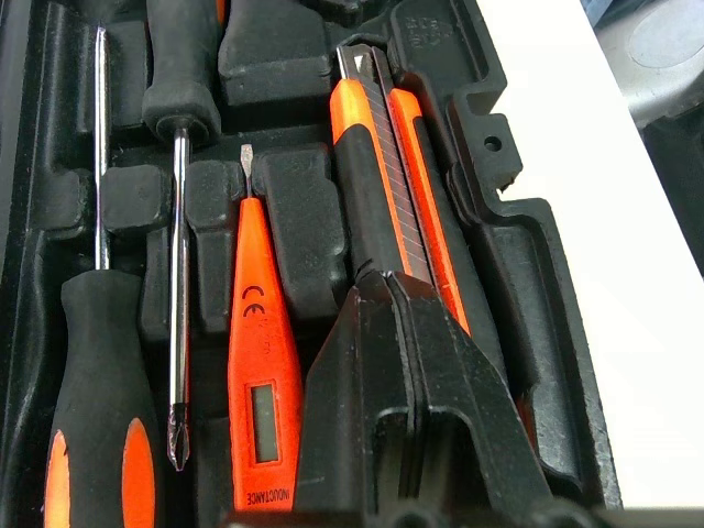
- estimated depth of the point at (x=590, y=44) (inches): 7
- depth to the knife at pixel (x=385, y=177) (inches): 5
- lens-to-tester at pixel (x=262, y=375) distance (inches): 4
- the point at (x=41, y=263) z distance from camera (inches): 4
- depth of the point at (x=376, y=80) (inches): 5
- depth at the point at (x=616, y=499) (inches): 4
